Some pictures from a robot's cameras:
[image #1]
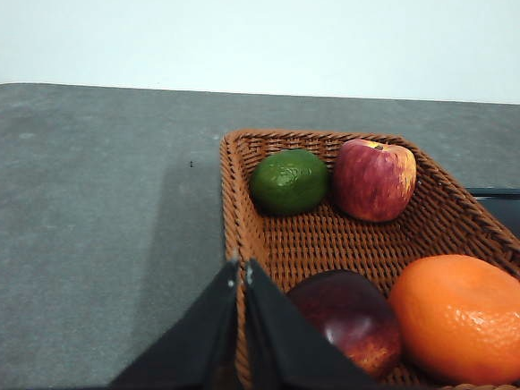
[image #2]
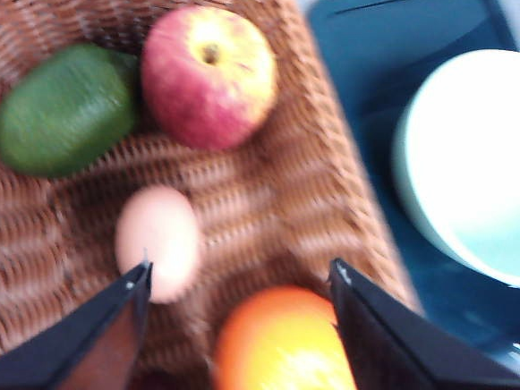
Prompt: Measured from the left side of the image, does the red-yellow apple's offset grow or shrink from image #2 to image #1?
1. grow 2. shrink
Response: 1

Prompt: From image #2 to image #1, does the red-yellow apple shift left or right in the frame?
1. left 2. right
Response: 2

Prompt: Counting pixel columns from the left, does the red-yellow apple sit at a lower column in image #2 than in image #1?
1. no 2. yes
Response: 2

